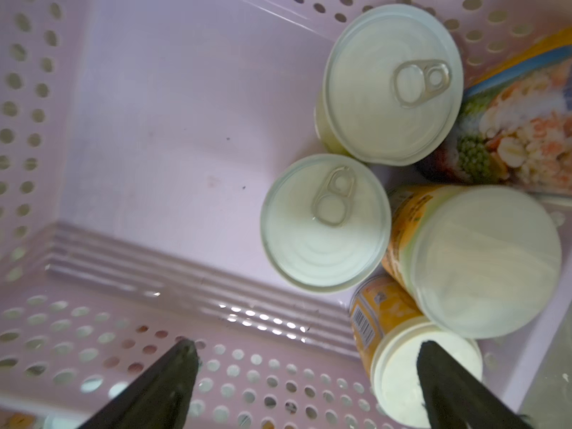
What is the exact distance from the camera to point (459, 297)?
0.384 ft

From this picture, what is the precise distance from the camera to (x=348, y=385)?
197mm

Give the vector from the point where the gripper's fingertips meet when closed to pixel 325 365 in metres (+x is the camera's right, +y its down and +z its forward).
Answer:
(0.028, 0.072, 0.114)

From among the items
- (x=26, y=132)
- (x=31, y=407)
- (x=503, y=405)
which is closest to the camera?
(x=503, y=405)

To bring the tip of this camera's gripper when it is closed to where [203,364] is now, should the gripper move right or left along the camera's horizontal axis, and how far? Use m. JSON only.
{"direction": "left", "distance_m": 0.066}

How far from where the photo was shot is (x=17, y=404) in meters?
0.131

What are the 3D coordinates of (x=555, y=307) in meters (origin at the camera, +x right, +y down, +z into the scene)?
(0.149, 0.048, 0.122)

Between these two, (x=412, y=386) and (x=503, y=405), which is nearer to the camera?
(x=503, y=405)

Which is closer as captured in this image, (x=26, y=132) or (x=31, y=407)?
(x=31, y=407)

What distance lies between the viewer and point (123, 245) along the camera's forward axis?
20.2 cm

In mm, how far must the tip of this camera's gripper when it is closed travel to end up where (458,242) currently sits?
87

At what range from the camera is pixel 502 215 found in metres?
0.108

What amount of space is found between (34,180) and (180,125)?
0.104 meters

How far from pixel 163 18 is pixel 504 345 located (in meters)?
0.300

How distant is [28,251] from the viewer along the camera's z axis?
0.627 feet

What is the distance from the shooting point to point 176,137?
189 millimetres

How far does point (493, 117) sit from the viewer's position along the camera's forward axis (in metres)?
0.104

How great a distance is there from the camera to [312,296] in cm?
20.8

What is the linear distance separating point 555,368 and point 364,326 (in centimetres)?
22.7

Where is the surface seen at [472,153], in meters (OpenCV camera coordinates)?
(0.099, -0.030, 0.121)

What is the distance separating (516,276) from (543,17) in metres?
0.114

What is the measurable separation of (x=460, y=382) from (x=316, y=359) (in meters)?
0.163

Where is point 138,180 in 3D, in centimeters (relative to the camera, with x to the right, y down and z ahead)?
(-11.3, -2.4, 19.4)

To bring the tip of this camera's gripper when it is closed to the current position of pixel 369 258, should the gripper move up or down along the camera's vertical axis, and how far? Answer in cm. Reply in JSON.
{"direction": "up", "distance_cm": 2.7}

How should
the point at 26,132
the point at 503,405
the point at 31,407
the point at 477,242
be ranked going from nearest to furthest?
1. the point at 503,405
2. the point at 477,242
3. the point at 31,407
4. the point at 26,132

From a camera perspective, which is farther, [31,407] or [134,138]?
[134,138]

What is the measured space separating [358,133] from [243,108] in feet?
0.316
